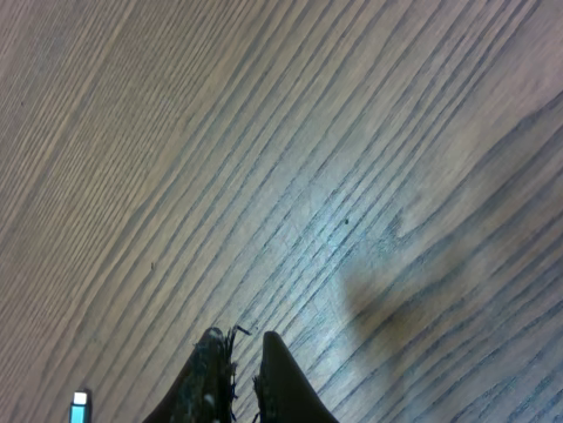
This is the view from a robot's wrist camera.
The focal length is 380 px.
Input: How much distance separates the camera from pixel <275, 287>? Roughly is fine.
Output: Approximately 0.19 metres
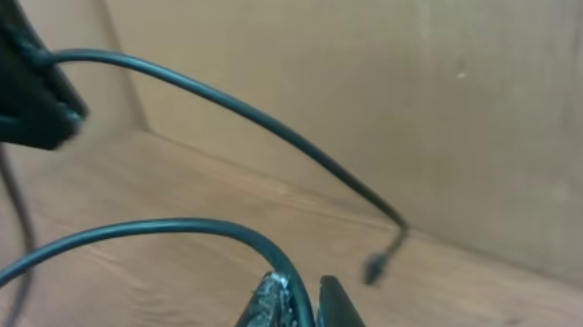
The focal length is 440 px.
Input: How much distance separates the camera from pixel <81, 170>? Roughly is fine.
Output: Approximately 0.91 metres
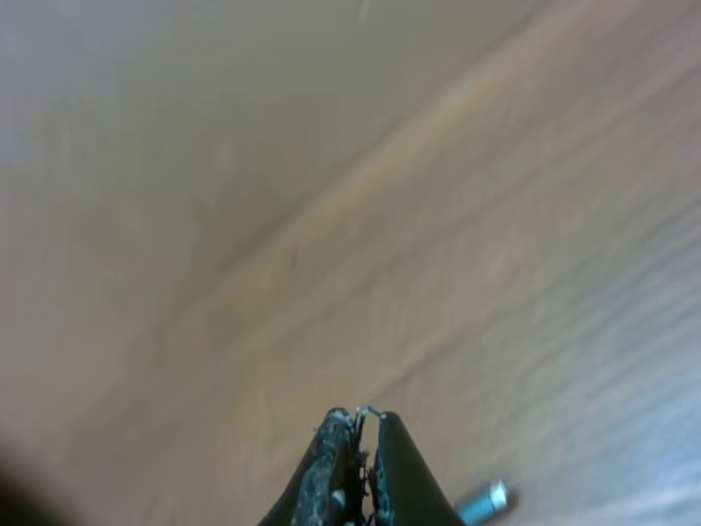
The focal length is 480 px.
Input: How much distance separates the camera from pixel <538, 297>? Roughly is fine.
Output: Approximately 0.29 metres
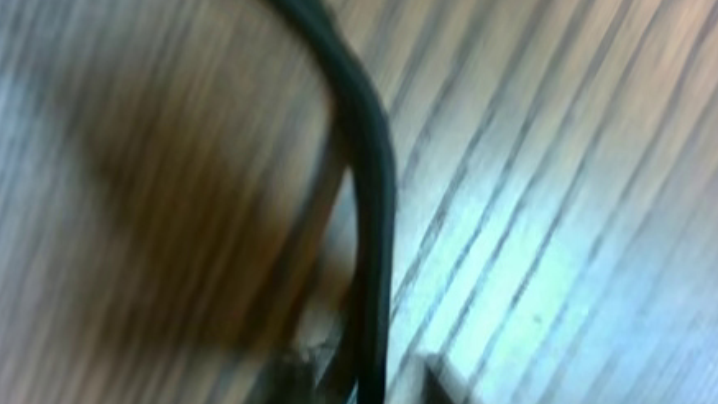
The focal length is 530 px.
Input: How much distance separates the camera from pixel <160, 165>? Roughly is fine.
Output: Approximately 0.09 metres
